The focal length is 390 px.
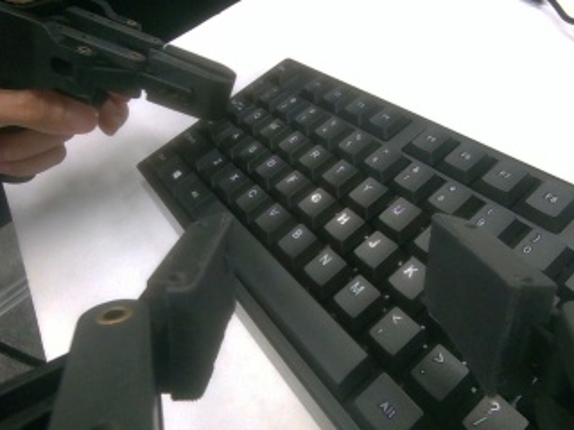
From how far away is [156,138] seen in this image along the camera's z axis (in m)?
0.286

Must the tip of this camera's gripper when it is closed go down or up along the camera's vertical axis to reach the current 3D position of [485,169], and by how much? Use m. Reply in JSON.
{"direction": "up", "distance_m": 0.026}

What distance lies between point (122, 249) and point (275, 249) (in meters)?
0.102

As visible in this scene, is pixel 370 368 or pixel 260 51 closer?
pixel 370 368

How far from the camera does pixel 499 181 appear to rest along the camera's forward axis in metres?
0.155

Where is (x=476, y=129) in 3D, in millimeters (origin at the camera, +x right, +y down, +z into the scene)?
(102, -46, 208)

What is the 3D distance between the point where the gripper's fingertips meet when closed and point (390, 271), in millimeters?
51

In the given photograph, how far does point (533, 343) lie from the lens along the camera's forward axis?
0.067 meters

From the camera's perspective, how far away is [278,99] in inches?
9.45

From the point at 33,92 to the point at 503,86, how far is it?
0.252 meters

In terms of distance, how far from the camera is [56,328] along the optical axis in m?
0.202

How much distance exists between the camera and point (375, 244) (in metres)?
0.156

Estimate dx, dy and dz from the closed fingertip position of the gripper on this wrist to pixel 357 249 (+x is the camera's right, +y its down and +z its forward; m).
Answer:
(0.017, 0.008, 0.045)

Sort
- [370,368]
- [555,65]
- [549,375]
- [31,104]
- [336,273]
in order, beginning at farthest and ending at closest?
[555,65] > [31,104] > [336,273] > [370,368] > [549,375]

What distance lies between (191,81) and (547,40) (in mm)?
220

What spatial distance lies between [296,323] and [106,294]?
11.6 centimetres

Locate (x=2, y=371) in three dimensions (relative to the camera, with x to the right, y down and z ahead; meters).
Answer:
(-0.736, 0.407, 1.019)

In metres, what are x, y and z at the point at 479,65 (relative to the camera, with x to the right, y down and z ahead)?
(0.121, -0.094, 0.241)

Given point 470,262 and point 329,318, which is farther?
point 329,318

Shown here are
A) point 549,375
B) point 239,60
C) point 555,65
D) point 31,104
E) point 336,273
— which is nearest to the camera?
point 549,375

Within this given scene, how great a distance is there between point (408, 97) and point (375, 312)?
0.153 metres

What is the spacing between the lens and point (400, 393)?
4.79 inches

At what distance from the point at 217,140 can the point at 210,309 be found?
17.2cm

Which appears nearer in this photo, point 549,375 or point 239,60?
point 549,375

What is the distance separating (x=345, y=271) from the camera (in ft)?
0.506

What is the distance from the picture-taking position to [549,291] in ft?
0.215

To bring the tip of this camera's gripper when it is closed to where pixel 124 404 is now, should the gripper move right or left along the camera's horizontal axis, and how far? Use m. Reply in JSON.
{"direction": "left", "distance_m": 0.031}
